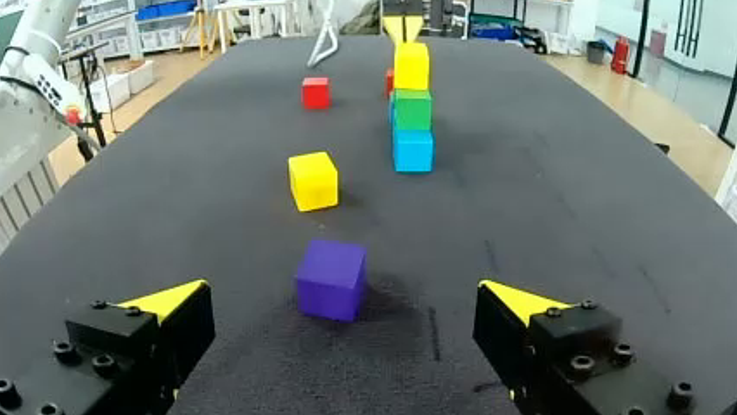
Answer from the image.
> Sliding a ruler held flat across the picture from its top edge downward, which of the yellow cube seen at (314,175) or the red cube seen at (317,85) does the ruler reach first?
The red cube
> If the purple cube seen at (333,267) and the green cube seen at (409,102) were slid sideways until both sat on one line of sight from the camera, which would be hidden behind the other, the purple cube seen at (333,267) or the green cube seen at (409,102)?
The green cube
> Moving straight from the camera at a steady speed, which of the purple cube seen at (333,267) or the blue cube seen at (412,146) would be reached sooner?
The purple cube
